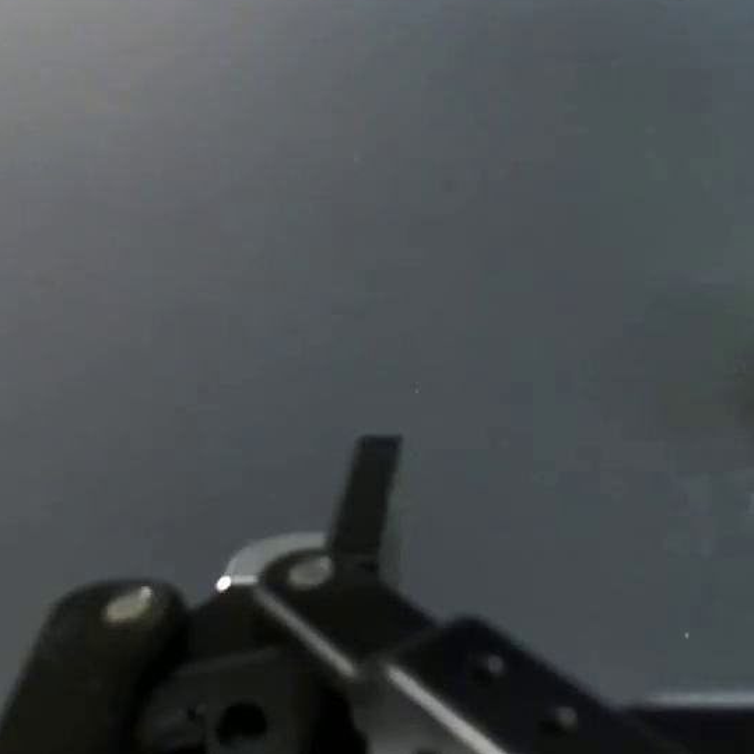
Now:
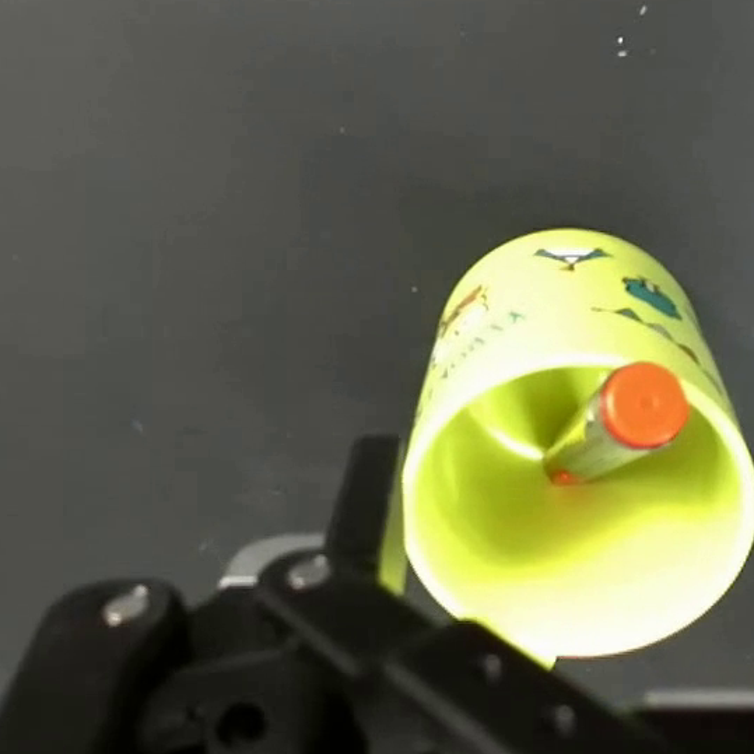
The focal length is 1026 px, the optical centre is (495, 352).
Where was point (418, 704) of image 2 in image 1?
on the gripper
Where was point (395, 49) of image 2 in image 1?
[715, 225]
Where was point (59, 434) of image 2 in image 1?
[564, 501]
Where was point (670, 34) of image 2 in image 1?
out of view
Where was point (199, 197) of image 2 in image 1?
[620, 341]
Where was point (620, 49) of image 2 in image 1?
out of view
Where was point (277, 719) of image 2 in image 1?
on the gripper
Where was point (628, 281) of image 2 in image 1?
out of view
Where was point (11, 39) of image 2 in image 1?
[501, 290]
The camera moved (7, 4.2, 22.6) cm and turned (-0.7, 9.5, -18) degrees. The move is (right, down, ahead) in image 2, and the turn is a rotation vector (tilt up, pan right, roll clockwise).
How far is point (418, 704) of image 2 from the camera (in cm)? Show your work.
Match in image 1: it moves with the camera, so can't triangulate
Estimated depth ≈ 8.8 cm
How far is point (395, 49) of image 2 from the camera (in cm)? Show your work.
Match in image 1: (715, 225)
Lens distortion: small
Without the rotation = (715, 225) rotated by (0.7, -9.5, 18) degrees = (574, 262)
Parallax in y = 262 − 49 = 213 px
Pixels from centre = 262 − 352 = -90 px
Depth = (focal length × move down − pixels from centre × move ahead) ÷ parallax = (1026 × 4.2 − (-90) × 22.6) ÷ 213 = (4309.2 − (-2034)) ÷ 213 = 6343.2 ÷ 213 = 29.8 cm
